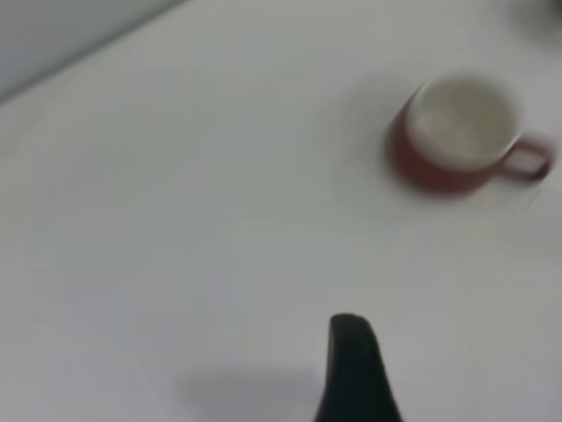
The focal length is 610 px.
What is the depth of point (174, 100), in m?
0.573
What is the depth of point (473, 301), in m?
0.506
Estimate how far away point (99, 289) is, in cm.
52.5
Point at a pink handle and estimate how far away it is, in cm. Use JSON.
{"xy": [527, 144], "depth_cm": 52.1}
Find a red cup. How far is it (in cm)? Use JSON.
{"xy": [455, 134], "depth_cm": 49.5}
